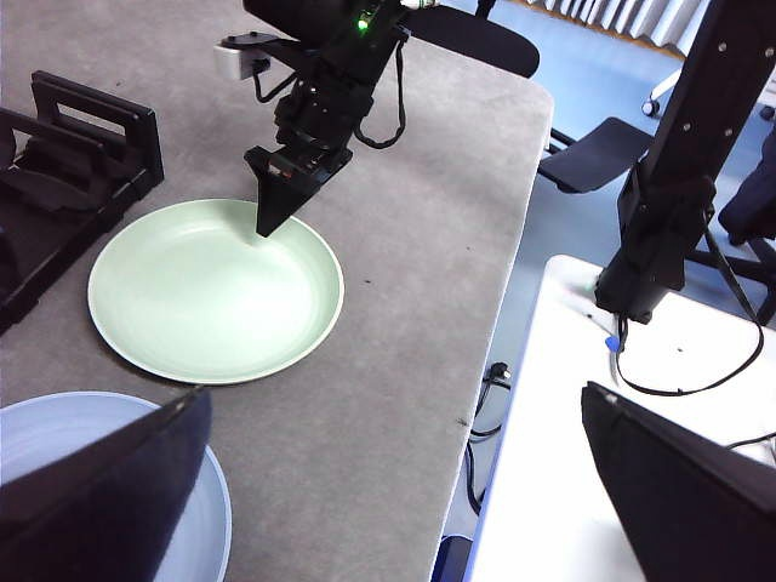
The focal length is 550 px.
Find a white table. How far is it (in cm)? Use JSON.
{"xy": [632, 365], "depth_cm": 51.9}
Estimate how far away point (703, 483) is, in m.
0.089
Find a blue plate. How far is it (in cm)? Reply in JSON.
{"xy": [47, 420], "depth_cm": 37.0}
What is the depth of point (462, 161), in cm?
68.3
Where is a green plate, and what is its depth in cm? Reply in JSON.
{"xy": [206, 302], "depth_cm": 47.3}
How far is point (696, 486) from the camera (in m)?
0.091
